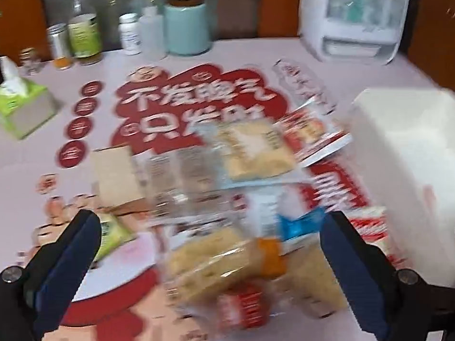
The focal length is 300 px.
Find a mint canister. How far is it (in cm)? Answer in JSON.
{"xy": [186, 20], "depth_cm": 63.9}
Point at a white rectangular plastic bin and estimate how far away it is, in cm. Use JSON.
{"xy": [428, 158], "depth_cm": 40.6}
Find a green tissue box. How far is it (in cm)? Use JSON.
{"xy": [18, 113], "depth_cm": 44.4}
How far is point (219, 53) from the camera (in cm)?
70.9
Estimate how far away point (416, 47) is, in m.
1.825
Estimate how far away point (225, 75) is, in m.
0.619
